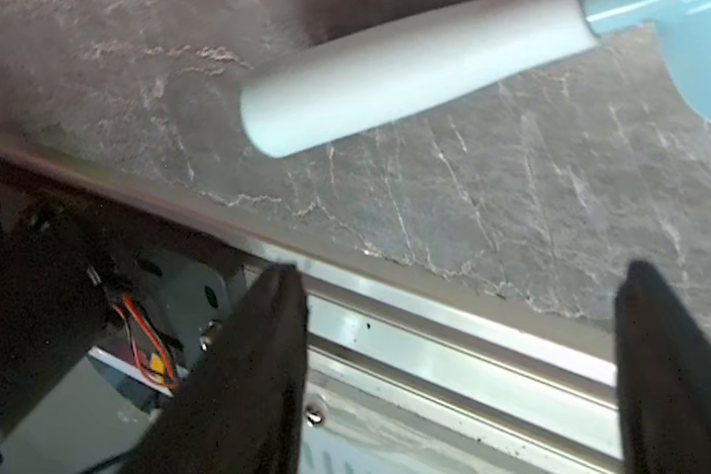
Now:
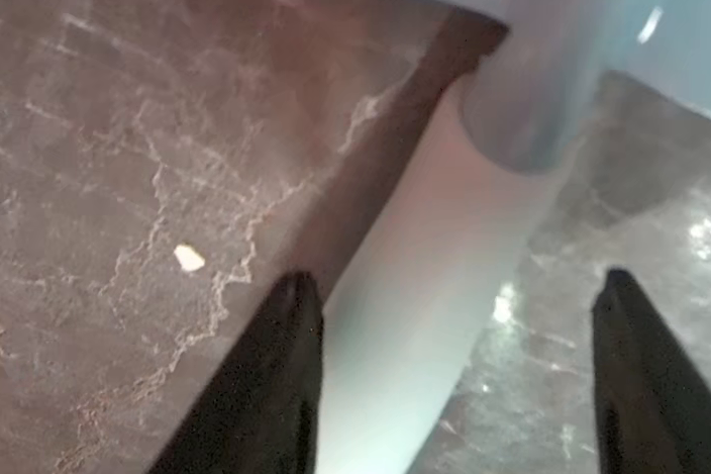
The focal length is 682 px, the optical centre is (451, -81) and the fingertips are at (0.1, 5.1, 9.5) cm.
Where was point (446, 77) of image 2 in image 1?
out of view
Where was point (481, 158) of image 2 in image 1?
[573, 12]
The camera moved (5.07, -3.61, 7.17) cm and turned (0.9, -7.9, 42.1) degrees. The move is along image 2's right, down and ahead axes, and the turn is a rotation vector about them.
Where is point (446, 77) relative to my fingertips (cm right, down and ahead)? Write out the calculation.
Same point in image 1: out of view, so can't triangulate
Depth by eye ≈ 9.3 cm
Right of the camera ≈ -0.1 cm
Down from the camera ≈ 2.0 cm
From the fingertips = (right, down, depth) - fingertips = (-0.1, 2.0, 9.3) - (0.1, 5.1, 9.5) = (-0.2, -3.1, -0.2) cm
Between the fingers? no
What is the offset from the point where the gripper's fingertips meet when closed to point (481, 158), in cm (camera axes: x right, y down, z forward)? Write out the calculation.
Same point in image 1: (573, 12)
Lens distortion: small
Corrected for the turn = (573, 12) rotated by (-0.9, 7.9, -42.1) degrees = (702, -118)
Disparity in y = -118 - 158 = -276 px
Pixels from centre = -118 - (-81) = -37 px
Depth = (focal length × move down - pixels from centre × move ahead) / disparity = (682 × (-3.61) - (-37) × 7.17) / (-276) = (-2462.02 - (-265.29)) / (-276) = -2196.73 / (-276) = 8.0 cm
Right of the camera ≈ 0.4 cm
Down from the camera ≈ 2.6 cm
From the fingertips = (right, down, depth) - fingertips = (0.4, 2.6, 8.0) - (0.1, 5.1, 9.5) = (0.3, -2.5, -1.5) cm
Between the fingers? no
